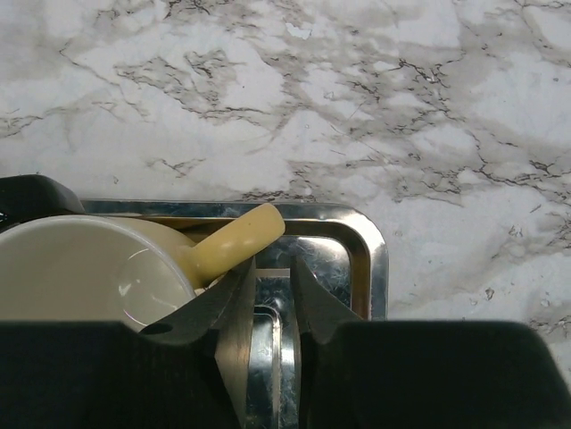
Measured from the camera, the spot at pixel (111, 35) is 20.5 centimetres away.
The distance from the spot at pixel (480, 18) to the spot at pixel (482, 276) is 17.1 centimetres.
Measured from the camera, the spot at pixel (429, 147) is 22.6 centimetres away.
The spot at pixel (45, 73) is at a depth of 20.2 centimetres.
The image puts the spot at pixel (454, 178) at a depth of 22.8 centimetres.
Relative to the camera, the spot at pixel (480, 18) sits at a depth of 22.9 centimetres.
